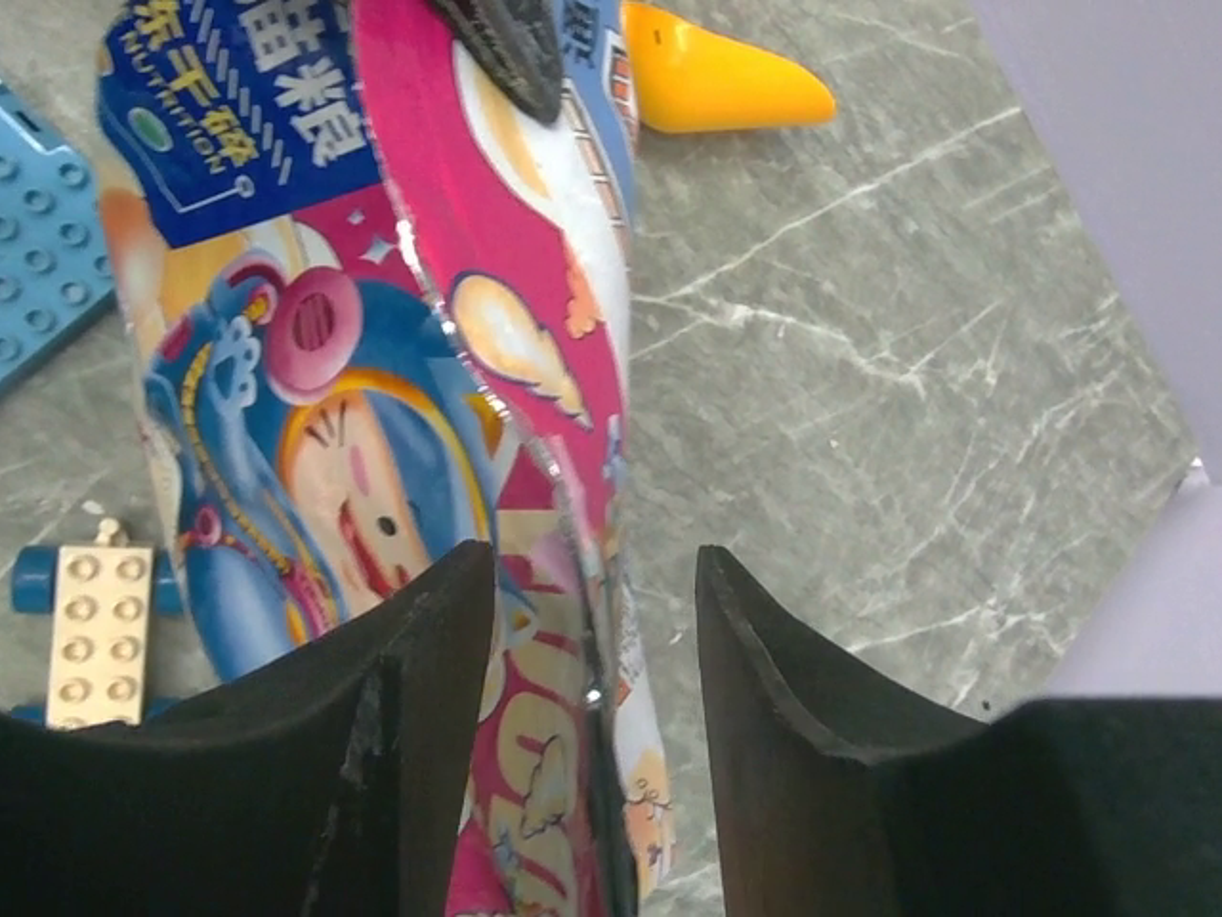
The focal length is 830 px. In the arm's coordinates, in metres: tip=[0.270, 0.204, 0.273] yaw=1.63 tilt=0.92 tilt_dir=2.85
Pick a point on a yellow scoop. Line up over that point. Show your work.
Yellow scoop: at (718, 81)
Spot straight below the gripper: (380, 478)
Offset right in the picture: about 0.152 m
Offset up in the picture: about 0.192 m
Picture right, in the arm's axes = (cos(yaw), sin(yaw)) = (cos(1.63), sin(1.63)) = (-0.059, 0.998)
Picture up, in the arm's axes = (-sin(yaw), cos(yaw)) = (-0.998, -0.059)
Move = offset right * picture right + offset up * picture up = 0.152 * (-0.059, 0.998) + 0.192 * (-0.998, -0.059) = (-0.201, 0.140) m
Goal = tip + move = (0.270, 0.204) + (-0.201, 0.140) = (0.069, 0.344) m
Length of the move = sqrt((-0.201)^2 + 0.140^2) = 0.245 m
Lined up already (within 0.02 m)? 0.245 >= 0.02, so no
